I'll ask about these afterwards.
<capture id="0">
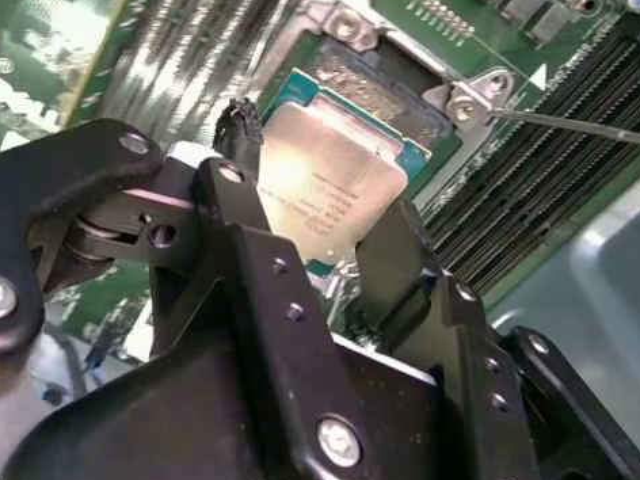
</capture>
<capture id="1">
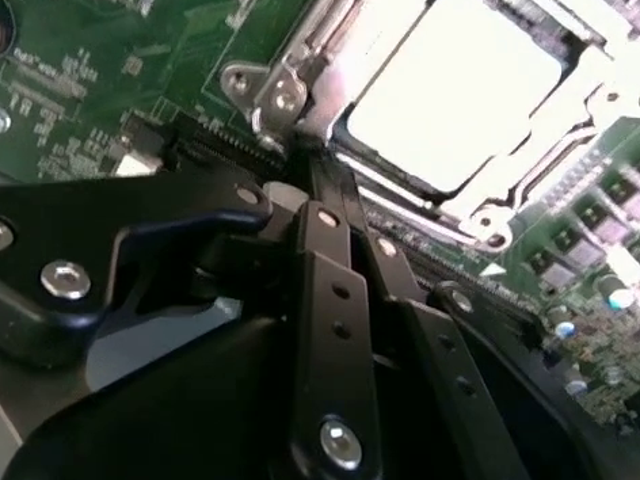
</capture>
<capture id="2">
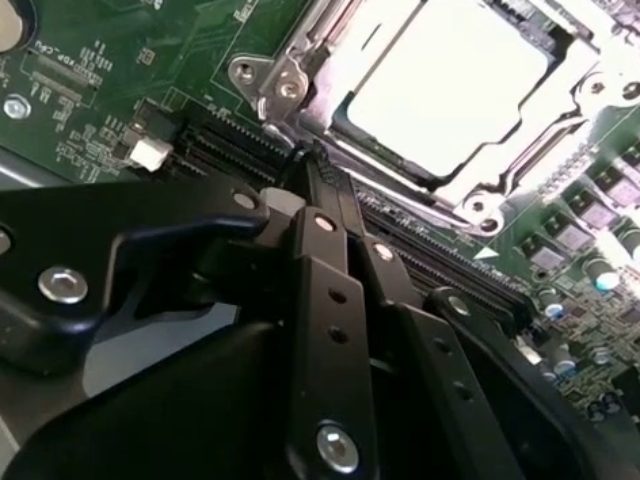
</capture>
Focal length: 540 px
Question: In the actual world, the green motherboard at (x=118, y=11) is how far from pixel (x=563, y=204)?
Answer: 14.9 cm

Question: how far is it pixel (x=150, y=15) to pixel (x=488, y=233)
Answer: 12.6 cm

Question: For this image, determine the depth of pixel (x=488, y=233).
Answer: 18.5 cm

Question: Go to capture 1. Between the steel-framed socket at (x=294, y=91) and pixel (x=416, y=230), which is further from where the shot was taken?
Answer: pixel (x=416, y=230)

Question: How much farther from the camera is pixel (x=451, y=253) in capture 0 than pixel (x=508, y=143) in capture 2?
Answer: 4.9 cm

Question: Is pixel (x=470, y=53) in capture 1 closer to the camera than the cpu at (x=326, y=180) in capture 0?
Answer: yes

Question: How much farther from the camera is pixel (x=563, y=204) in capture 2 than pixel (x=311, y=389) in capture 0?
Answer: 11.1 cm

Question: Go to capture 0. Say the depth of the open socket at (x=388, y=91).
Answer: 17.4 cm

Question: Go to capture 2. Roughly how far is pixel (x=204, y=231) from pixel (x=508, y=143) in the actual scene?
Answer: 10.0 cm

